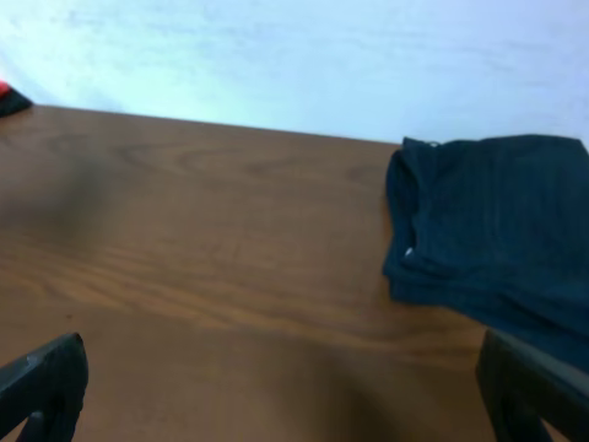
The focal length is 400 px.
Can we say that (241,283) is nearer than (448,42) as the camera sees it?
Yes

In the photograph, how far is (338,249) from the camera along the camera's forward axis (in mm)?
442

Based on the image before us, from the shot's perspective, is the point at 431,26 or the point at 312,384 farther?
the point at 431,26

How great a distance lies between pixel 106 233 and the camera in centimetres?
44.5

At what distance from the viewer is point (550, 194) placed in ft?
1.493

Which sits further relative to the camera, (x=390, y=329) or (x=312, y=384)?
(x=390, y=329)

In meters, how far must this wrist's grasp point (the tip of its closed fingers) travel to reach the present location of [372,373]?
0.273

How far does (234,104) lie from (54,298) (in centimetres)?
36.3

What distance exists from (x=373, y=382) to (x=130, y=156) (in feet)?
1.429

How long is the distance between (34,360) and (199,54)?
1.804 feet

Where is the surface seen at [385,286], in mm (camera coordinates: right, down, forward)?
(92, 67, 408)

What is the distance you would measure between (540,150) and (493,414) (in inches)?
19.06

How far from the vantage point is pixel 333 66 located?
1.762 feet

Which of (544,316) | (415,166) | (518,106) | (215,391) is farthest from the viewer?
(518,106)

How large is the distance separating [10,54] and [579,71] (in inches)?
31.66

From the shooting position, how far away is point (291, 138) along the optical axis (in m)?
0.602

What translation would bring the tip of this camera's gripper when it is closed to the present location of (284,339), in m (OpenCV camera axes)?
(-0.006, 0.073, 0.265)

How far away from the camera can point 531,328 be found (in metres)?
0.369

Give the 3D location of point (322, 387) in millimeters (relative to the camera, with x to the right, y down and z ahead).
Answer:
(23, 137, 330)

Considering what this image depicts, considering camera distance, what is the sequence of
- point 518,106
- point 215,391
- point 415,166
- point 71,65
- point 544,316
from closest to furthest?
1. point 215,391
2. point 544,316
3. point 415,166
4. point 518,106
5. point 71,65

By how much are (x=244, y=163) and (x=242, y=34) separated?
0.171 meters

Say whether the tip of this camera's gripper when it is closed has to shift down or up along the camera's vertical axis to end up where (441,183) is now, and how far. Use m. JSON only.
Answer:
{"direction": "up", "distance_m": 0.078}

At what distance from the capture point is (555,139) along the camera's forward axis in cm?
49.3

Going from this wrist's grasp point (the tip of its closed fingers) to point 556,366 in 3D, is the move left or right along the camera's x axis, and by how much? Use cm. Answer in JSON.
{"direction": "right", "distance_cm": 5.3}

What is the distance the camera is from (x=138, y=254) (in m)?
0.426

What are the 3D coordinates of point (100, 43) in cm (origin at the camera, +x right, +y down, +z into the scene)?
(-28.3, -25.8, 56.3)

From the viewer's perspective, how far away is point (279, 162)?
556 millimetres
